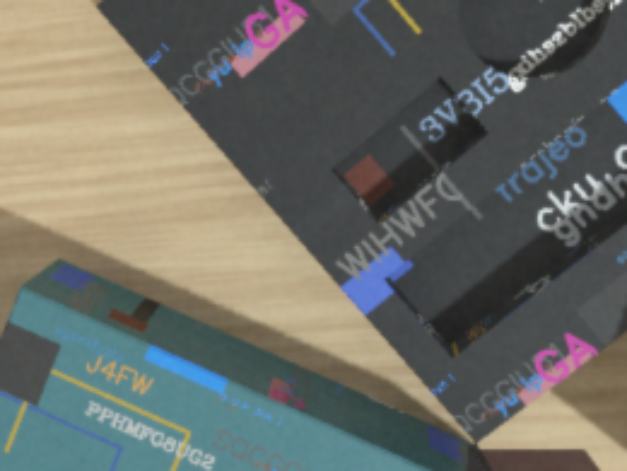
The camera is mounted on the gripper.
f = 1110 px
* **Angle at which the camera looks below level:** 79°
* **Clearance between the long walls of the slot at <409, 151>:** 1.9 centimetres
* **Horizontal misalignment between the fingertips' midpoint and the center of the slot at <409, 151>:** 5.1 centimetres
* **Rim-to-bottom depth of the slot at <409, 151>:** 1.0 centimetres
